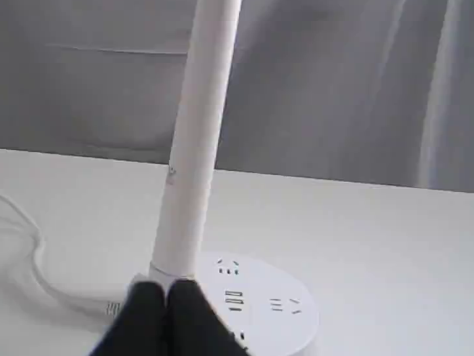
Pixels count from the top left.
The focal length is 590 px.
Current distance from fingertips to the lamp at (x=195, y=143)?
276 millimeters
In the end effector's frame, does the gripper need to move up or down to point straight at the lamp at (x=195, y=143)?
down
